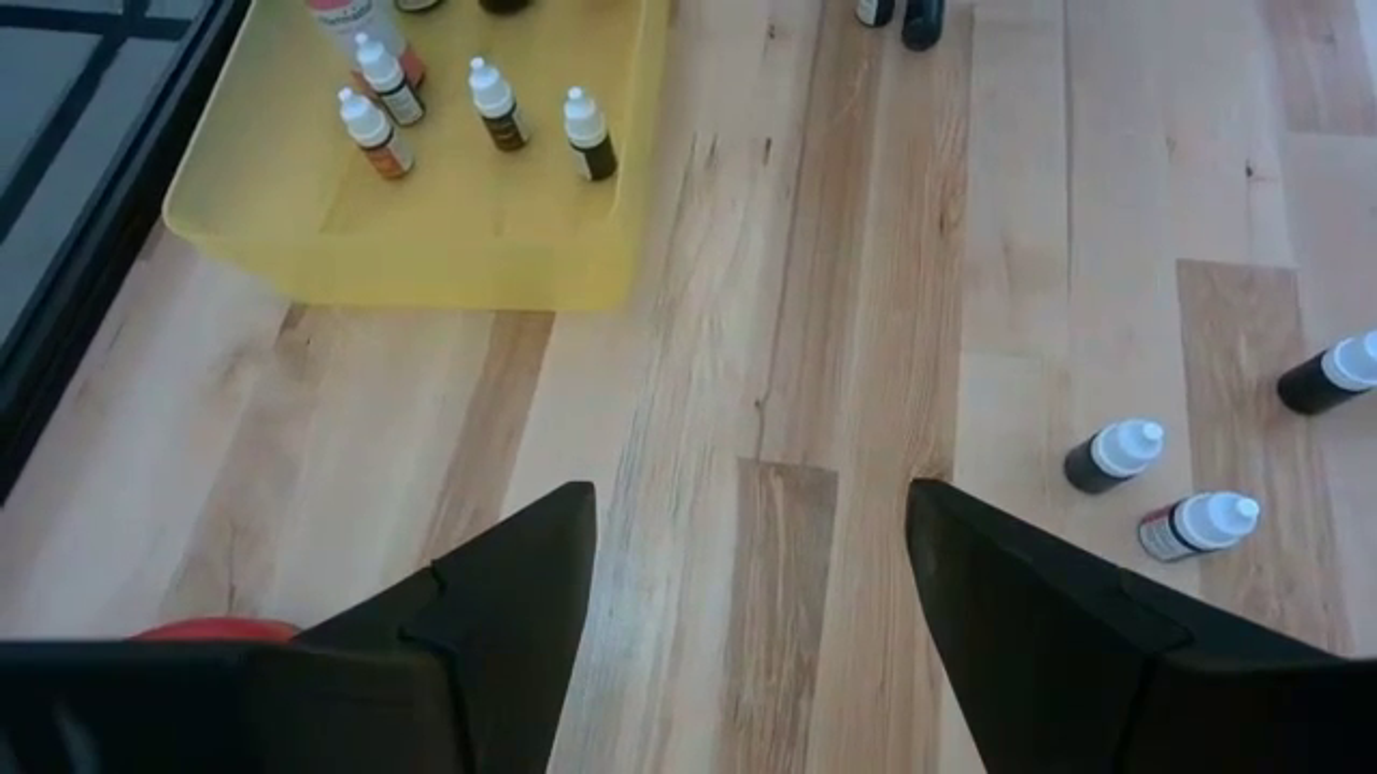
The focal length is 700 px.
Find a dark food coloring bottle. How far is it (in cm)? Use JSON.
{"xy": [1122, 450], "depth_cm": 23.1}
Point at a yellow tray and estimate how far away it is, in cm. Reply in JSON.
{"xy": [414, 254], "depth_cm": 27.2}
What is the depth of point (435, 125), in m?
0.362
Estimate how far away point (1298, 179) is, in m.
0.303
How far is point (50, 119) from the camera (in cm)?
163.3
